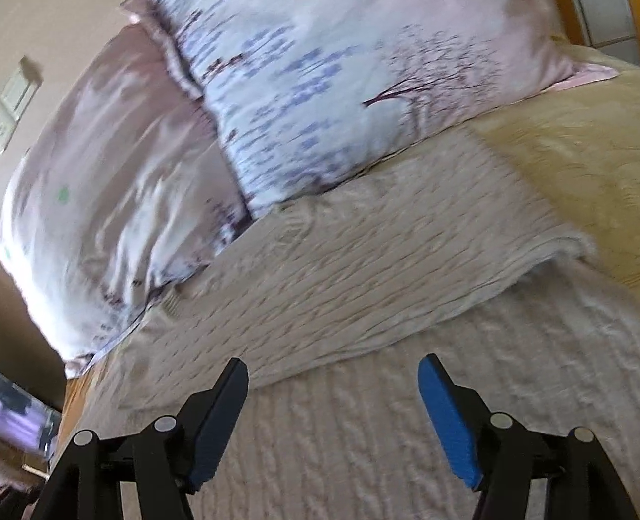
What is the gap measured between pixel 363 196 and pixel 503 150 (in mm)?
129

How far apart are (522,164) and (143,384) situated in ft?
1.350

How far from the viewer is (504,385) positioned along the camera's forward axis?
0.107 meters

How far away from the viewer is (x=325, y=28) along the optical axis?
8.67 inches

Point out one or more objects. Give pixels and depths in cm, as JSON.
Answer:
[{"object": "pillows", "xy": [334, 83], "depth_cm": 24.0}, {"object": "cream knitted sweater", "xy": [384, 456], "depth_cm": 11.6}]

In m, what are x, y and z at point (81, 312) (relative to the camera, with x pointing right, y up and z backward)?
(-0.358, -0.070, -0.350)

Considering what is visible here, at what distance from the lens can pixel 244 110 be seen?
10.76 inches

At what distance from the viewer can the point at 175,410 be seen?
219 mm

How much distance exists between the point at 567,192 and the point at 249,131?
0.908ft

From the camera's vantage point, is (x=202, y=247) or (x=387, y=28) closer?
(x=387, y=28)

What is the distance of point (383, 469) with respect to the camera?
0.368 ft

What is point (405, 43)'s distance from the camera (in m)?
0.214

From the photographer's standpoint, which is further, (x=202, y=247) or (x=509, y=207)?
(x=202, y=247)

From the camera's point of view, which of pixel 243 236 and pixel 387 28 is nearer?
pixel 387 28

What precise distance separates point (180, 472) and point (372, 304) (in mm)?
143

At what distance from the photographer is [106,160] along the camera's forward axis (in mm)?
288

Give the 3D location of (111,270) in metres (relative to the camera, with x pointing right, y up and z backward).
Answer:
(-0.281, -0.008, -0.342)

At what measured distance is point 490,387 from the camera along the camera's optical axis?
111 mm
